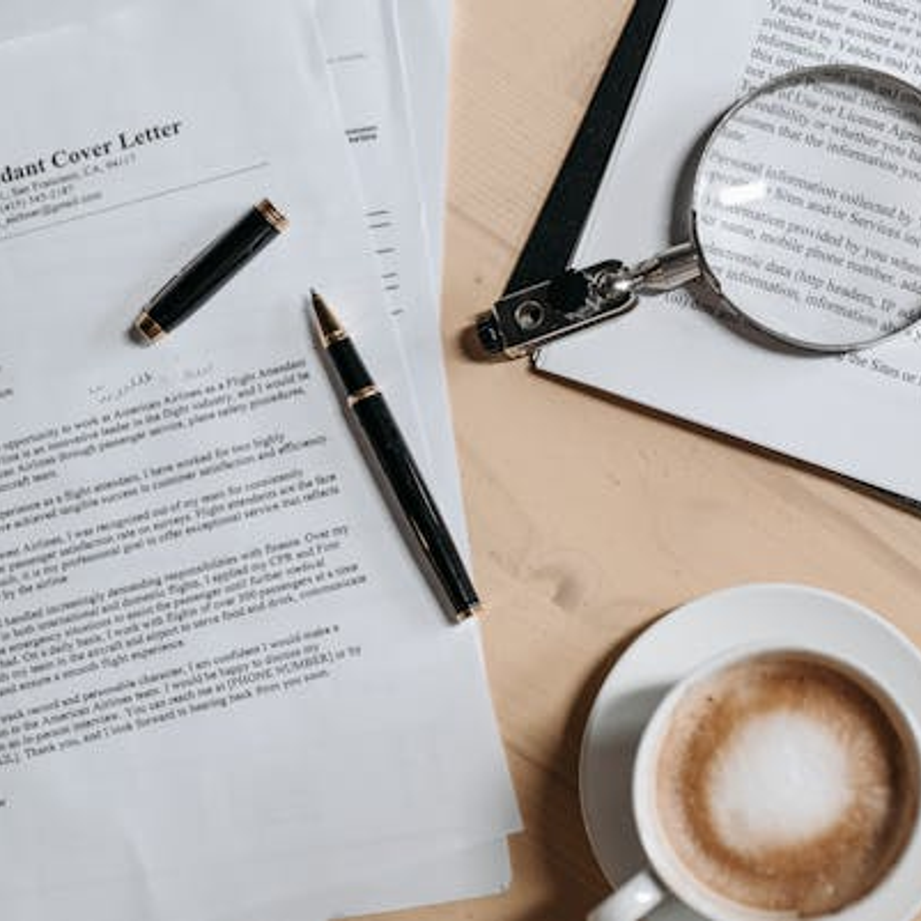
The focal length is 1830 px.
<question>What's the minimum gripper opening that fits around the black pen cap at pixel column 207, row 272 (meters)? Just the number.</question>
<answer>0.014</answer>
<question>What's the minimum gripper opening that fits around the black magnifier handle at pixel column 579, row 302 (meters)? Just the number.</question>
<answer>0.020</answer>
<question>What's the minimum gripper opening that fits around the black pen at pixel column 396, row 462 (meters)? Just the number.</question>
<answer>0.011</answer>
<question>Guess the length of the black pen cap at pixel column 207, row 272. In meters, please. Just the number.</question>
<answer>0.067</answer>
<question>What's the camera depth reading for the black pen cap at pixel column 207, row 272 (meters)? Just the number.</question>
<answer>0.641</answer>
